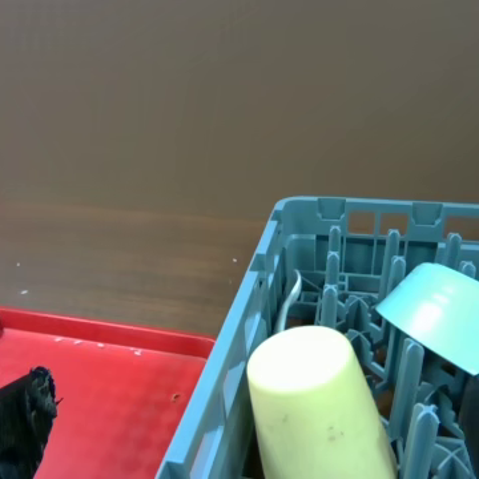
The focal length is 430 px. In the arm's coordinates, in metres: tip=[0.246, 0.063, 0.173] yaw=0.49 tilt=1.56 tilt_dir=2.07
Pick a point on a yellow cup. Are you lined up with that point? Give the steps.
Yellow cup: pixel (318, 425)
Spot straight below the gripper: below the image
Offset right in the image ≈ 0.026 m
Offset up in the image ≈ 0.077 m
Image right, in the arm's axes = (cos(yaw), sin(yaw)) = (cos(0.49), sin(0.49)) = (0.882, 0.471)
Image up, in the arm's axes = (-sin(yaw), cos(yaw)) = (-0.471, 0.882)
Move = offset right × image right + offset up × image up = 0.026 × (0.882, 0.471) + 0.077 × (-0.471, 0.882) = (-0.013, 0.080) m
Target = tip + move = (0.246, 0.063) + (-0.013, 0.080) = (0.233, 0.143) m
Distance to move = √((-0.013)² + 0.080²) = 0.081 m
Lined up (within 0.02 m)? 0.081 ≥ 0.02, so no
